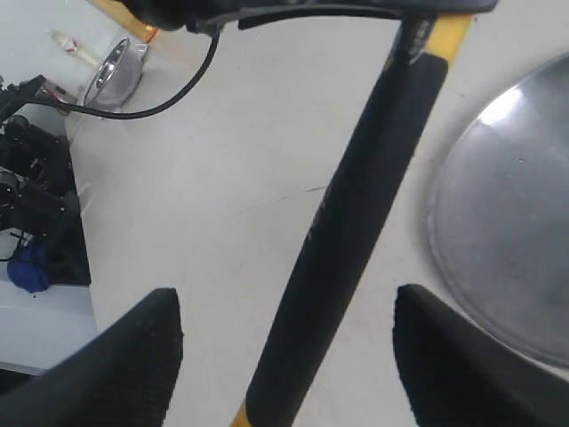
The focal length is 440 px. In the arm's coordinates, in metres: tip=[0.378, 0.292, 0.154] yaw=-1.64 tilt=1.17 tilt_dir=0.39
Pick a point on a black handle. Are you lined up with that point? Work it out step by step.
Black handle: pixel (356, 241)
Where the gripper would land if it went straight down: (313, 327)
Offset right in the picture ≈ 0.020 m
Offset up in the picture ≈ 0.019 m
Picture right, in the arm's axes = (cos(yaw), sin(yaw)) = (cos(-1.64), sin(-1.64)) = (-0.069, -0.998)
Picture up, in the arm's axes = (-sin(yaw), cos(yaw)) = (0.998, -0.069)
Move = offset right × picture right + offset up × picture up = 0.020 × (-0.069, -0.998) + 0.019 × (0.998, -0.069) = (0.018, -0.021) m
Target = tip + move = (0.378, 0.292) + (0.018, -0.021) = (0.396, 0.271) m
Distance to move = √(0.018² + (-0.021)²) = 0.028 m
Lined up (within 0.02 m)? 0.028 ≥ 0.02, so no
